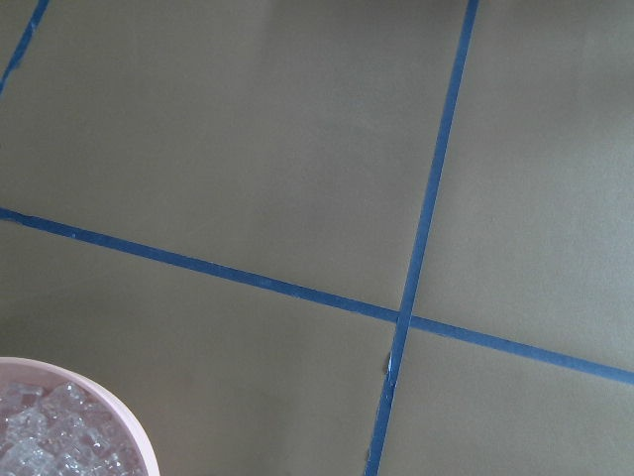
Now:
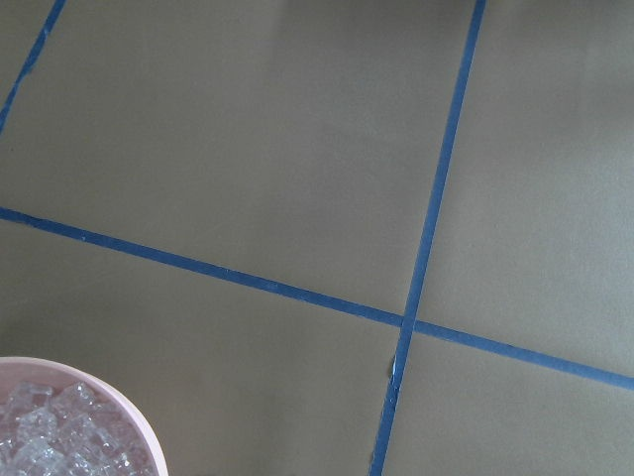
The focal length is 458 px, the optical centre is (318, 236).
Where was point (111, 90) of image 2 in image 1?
[100, 85]
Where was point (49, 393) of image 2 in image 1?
[38, 393]
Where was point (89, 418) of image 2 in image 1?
[80, 419]
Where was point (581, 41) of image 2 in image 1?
[578, 30]
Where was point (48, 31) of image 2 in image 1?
[35, 24]
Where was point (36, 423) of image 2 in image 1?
[25, 424]
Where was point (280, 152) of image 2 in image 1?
[273, 146]
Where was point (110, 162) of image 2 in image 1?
[100, 157]
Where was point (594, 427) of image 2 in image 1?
[593, 423]
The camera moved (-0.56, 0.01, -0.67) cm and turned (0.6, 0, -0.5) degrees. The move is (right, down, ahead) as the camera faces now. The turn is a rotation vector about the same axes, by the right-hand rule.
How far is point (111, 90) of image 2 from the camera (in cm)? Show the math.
Match in image 1: (100, 85)
Lens distortion: small
With the camera's turn undone = (100, 85) rotated by (-0.6, 0, 0.5) degrees = (102, 88)
Disparity in x = 102 - 111 = -9 px, too small to triangulate
Depth by eye: about 42.9 cm
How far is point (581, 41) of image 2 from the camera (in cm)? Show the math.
Match in image 1: (578, 30)
Lens distortion: small
With the camera's turn undone = (578, 30) rotated by (-0.6, 0, 0.5) degrees = (579, 38)
Disparity in y = 38 - 41 = -3 px, too small to triangulate
Depth by eye: about 46.3 cm
